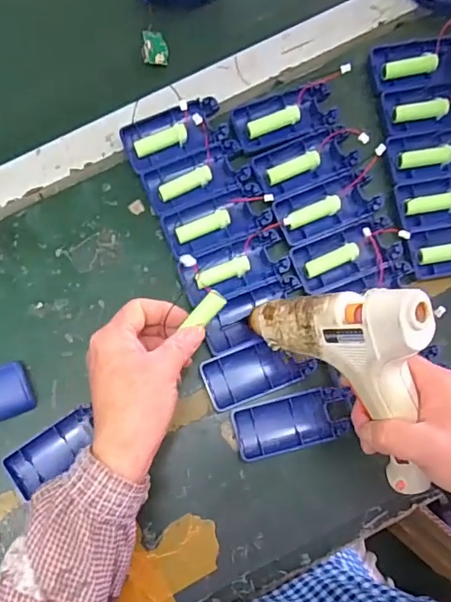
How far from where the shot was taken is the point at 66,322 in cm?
43.6

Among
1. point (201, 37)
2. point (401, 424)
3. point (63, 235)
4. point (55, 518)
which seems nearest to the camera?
point (55, 518)

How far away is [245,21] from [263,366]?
0.333 metres

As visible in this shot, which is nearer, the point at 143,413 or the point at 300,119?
the point at 143,413

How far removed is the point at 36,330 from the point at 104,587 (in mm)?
232

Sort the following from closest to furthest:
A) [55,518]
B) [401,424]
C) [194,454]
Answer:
1. [55,518]
2. [401,424]
3. [194,454]

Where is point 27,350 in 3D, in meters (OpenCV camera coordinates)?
(-0.176, 0.044, 0.429)

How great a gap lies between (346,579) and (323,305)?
22.6 centimetres

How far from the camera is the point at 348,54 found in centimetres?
52.2

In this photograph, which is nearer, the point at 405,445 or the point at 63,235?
the point at 405,445

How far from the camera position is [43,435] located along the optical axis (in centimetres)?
39.9

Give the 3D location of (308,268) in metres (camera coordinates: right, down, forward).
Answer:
(0.072, -0.027, 0.451)

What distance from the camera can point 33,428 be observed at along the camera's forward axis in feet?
1.344

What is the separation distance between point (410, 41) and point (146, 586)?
54.2 cm

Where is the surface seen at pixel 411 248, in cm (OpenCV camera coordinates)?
(16.3, -4.3, 46.0)

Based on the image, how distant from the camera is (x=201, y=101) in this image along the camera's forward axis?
0.483 metres

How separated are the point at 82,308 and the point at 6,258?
84 millimetres

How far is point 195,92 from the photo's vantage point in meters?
0.492

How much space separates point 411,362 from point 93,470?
22.1cm

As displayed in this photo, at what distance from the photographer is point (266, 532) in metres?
0.398

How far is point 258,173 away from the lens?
1.547ft

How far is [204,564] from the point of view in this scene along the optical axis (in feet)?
1.276

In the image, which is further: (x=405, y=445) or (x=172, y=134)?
(x=172, y=134)
